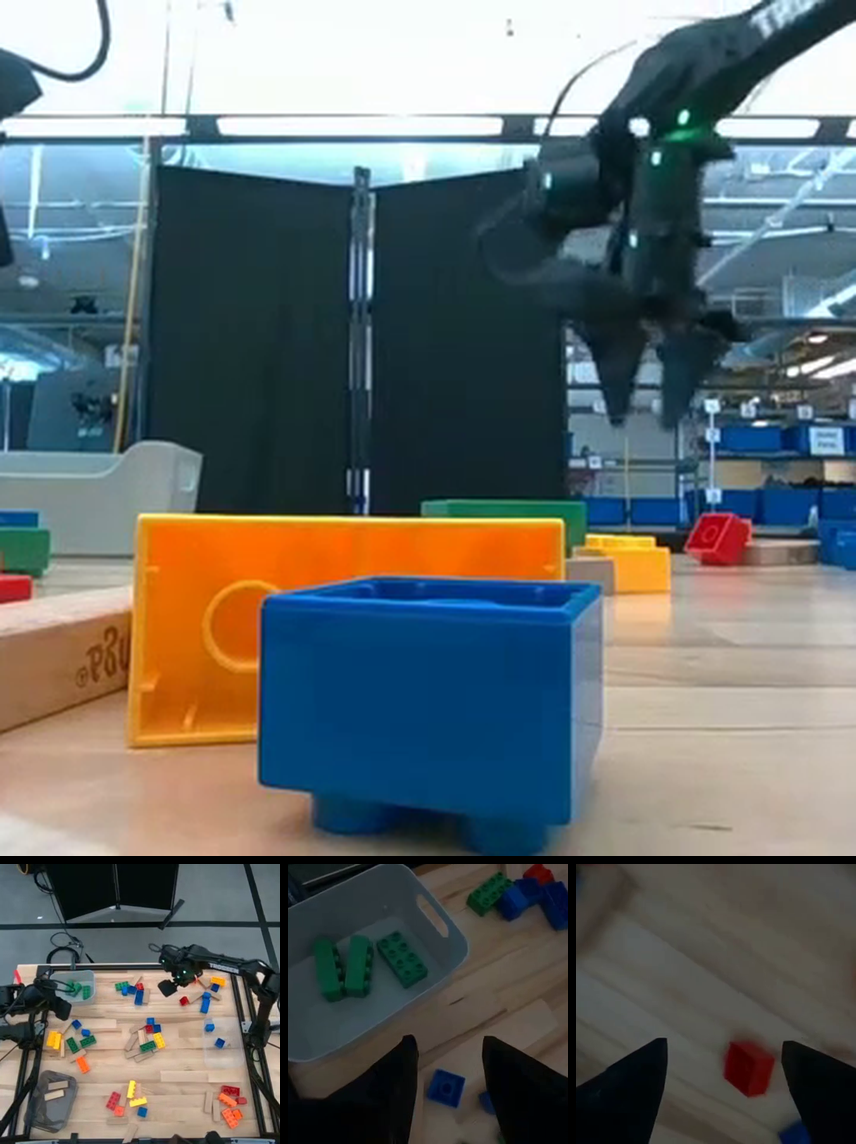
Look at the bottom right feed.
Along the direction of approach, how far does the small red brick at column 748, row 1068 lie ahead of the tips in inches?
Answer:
Along the tool axis, the small red brick at column 748, row 1068 sits beyond the tool tip by 2.4 inches.
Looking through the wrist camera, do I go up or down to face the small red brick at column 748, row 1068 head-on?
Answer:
In image space, the end effector points at the small red brick at column 748, row 1068 after moving down.
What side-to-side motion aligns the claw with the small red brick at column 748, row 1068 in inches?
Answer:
For the fingers to line up with the small red brick at column 748, row 1068, the hand should shift 0.9 inches to the right.
